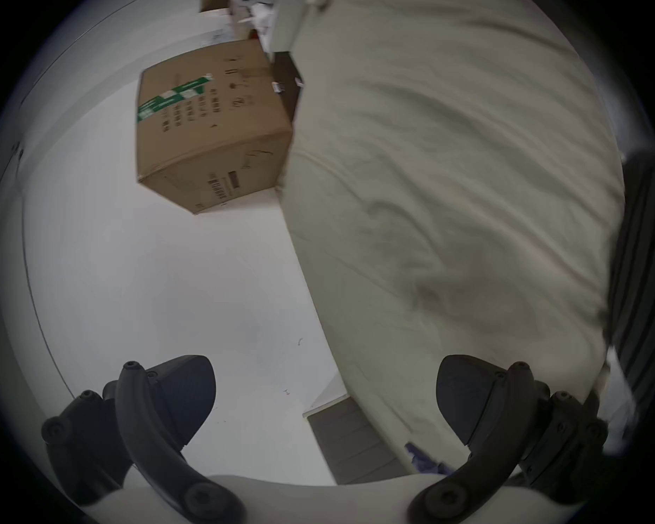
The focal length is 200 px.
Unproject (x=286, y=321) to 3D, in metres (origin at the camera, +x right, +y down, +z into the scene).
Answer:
(-0.246, 0.357, 1.136)

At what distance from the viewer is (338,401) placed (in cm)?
125.9

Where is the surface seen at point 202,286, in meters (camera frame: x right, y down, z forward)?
(-0.696, 0.134, 0.961)

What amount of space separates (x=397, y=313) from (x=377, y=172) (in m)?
0.236

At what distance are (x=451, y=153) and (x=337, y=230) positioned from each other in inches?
12.32

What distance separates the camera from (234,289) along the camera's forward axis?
1028 millimetres

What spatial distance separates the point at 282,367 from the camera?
1134 mm

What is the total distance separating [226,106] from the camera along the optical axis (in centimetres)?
43.3

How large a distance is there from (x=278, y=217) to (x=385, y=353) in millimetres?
921

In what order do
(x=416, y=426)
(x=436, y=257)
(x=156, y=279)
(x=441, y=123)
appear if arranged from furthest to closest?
(x=156, y=279)
(x=416, y=426)
(x=436, y=257)
(x=441, y=123)

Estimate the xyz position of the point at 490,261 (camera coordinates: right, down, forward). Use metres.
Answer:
(0.157, -0.001, 0.151)

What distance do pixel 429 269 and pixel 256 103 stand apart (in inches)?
25.64

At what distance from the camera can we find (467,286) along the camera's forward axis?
185mm

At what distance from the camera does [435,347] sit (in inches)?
10.30

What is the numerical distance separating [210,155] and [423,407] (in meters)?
0.823

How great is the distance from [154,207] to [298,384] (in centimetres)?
143.0

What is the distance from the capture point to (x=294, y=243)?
3.135 ft

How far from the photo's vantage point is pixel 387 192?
0.837ft

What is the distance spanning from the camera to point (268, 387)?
110.4 centimetres

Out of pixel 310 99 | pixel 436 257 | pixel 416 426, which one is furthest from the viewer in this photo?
pixel 416 426

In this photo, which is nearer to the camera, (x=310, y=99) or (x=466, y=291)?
(x=466, y=291)

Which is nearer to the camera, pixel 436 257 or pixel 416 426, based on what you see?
pixel 436 257

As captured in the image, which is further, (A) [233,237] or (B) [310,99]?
(A) [233,237]
